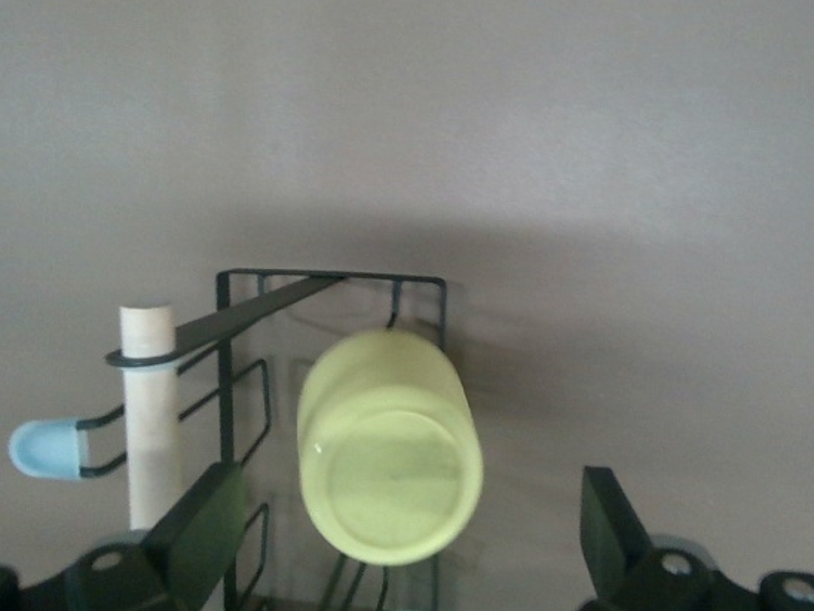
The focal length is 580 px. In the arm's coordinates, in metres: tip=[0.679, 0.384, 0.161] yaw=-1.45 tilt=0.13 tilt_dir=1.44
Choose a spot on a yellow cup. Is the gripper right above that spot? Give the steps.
Yellow cup: pixel (391, 445)
Spot straight below the gripper: (433, 443)
Offset right in the picture ≈ -0.014 m
Offset up in the picture ≈ -0.001 m
Picture right, in the arm's axes = (cos(yaw), sin(yaw)) = (cos(-1.45), sin(-1.45)) = (0.121, -0.993)
Picture up, in the arm's axes = (-sin(yaw), cos(yaw)) = (0.993, 0.121)
Move = offset right × picture right + offset up × picture up = -0.014 × (0.121, -0.993) + (-0.001) × (0.993, 0.121) = (-0.003, 0.014) m
Target = tip + move = (0.679, 0.384) + (-0.003, 0.014) = (0.676, 0.398) m
Length of the move = √((-0.003)² + 0.014²) = 0.014 m
Lined up (within 0.02 m)? 0.014 < 0.02, so yes
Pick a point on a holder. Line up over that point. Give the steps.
Holder: pixel (262, 308)
Spot straight below the gripper: (433, 443)
Offset right in the picture ≈ -0.076 m
Offset up in the picture ≈ 0.038 m
Picture right, in the arm's axes = (cos(yaw), sin(yaw)) = (cos(-1.45), sin(-1.45)) = (0.121, -0.993)
Picture up, in the arm's axes = (-sin(yaw), cos(yaw)) = (0.993, 0.121)
Move = offset right × picture right + offset up × picture up = -0.076 × (0.121, -0.993) + 0.038 × (0.993, 0.121) = (0.029, 0.080) m
Target = tip + move = (0.679, 0.384) + (0.029, 0.080) = (0.708, 0.464) m
Length of the move = √(0.029² + 0.080²) = 0.085 m
Lined up to begin with (within 0.02 m)? 0.085 ≥ 0.02, so no
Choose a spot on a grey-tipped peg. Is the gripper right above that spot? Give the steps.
Grey-tipped peg: pixel (45, 445)
Spot straight below the gripper: (433, 443)
Offset right in the picture ≈ -0.128 m
Offset up in the picture ≈ 0.001 m
Picture right, in the arm's axes = (cos(yaw), sin(yaw)) = (cos(-1.45), sin(-1.45)) = (0.121, -0.993)
Picture up, in the arm's axes = (-sin(yaw), cos(yaw)) = (0.993, 0.121)
Move = offset right × picture right + offset up × picture up = -0.128 × (0.121, -0.993) + 0.001 × (0.993, 0.121) = (-0.014, 0.127) m
Target = tip + move = (0.679, 0.384) + (-0.014, 0.127) = (0.665, 0.511) m
Length of the move = √((-0.014)² + 0.127²) = 0.128 m
Lined up (within 0.02 m)? 0.128 ≥ 0.02, so no
